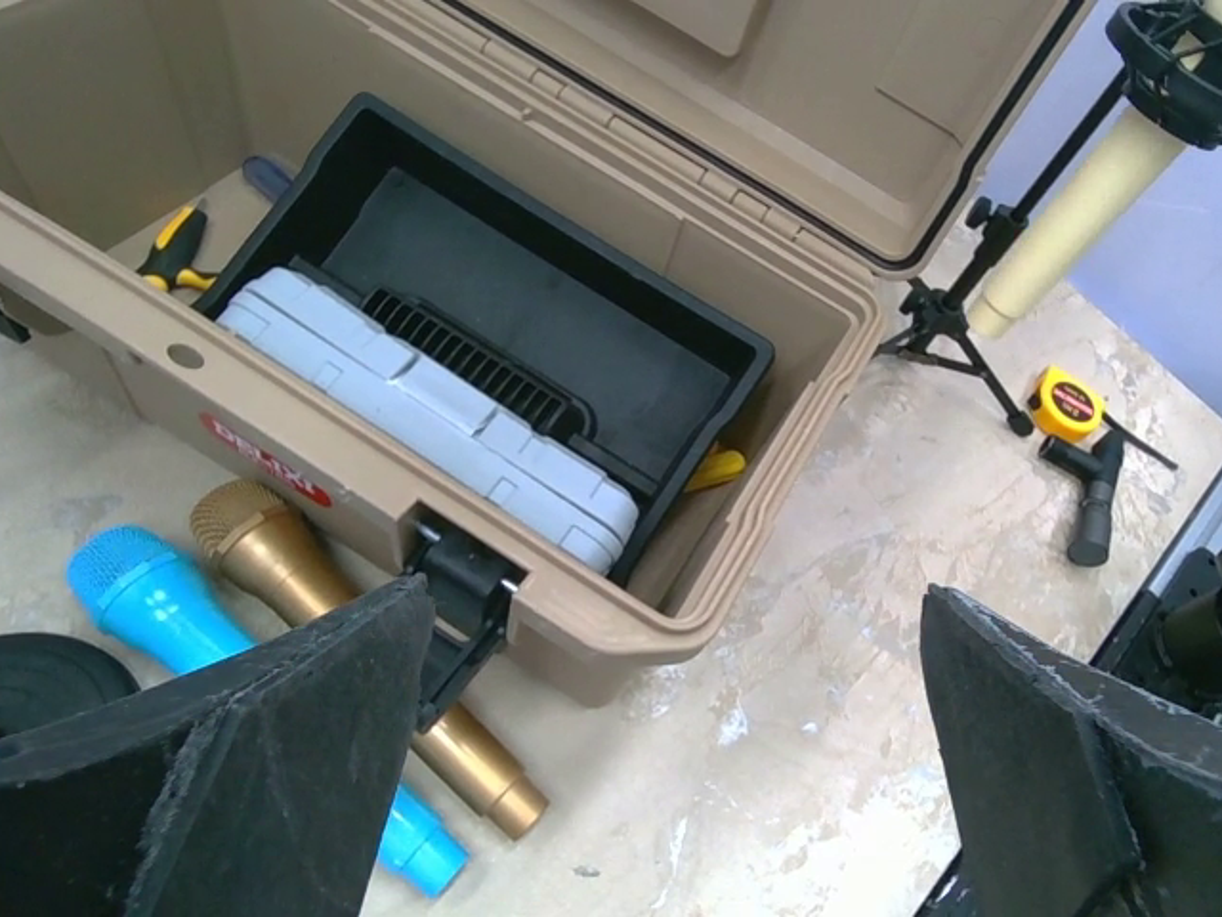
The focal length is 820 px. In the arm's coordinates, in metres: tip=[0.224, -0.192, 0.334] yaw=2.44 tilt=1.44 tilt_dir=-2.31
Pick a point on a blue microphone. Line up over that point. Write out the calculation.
Blue microphone: at (138, 583)
Where the gripper would land: (533, 868)
Gap right in the image ≈ -0.198 m
Gap up in the image ≈ 0.105 m
Image right, in the arm's axes = (cos(yaw), sin(yaw)) = (cos(2.44), sin(2.44)) = (-0.764, 0.645)
Image up, in the arm's axes = (-sin(yaw), cos(yaw)) = (-0.645, -0.764)
Move = gap right × image right + gap up × image up = -0.198 × (-0.764, 0.645) + 0.105 × (-0.645, -0.764) = (0.084, -0.208) m
Goal = tip + move = (0.224, -0.192) + (0.084, -0.208) = (0.308, -0.400) m
Distance to move = √(0.084² + (-0.208)²) = 0.224 m
Already lined up (within 0.02 m)? 0.224 ≥ 0.02, so no
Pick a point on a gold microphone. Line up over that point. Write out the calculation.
Gold microphone: at (260, 545)
Where the gripper would land: (533, 868)
Gap right in the image ≈ -0.155 m
Gap up in the image ≈ 0.134 m
Image right, in the arm's axes = (cos(yaw), sin(yaw)) = (cos(2.44), sin(2.44)) = (-0.764, 0.645)
Image up, in the arm's axes = (-sin(yaw), cos(yaw)) = (-0.645, -0.764)
Move = gap right × image right + gap up × image up = -0.155 × (-0.764, 0.645) + 0.134 × (-0.645, -0.764) = (0.032, -0.202) m
Goal = tip + move = (0.224, -0.192) + (0.032, -0.202) = (0.256, -0.394) m
Distance to move = √(0.032² + (-0.202)²) = 0.205 m
Already lined up (within 0.02 m)? 0.205 ≥ 0.02, so no
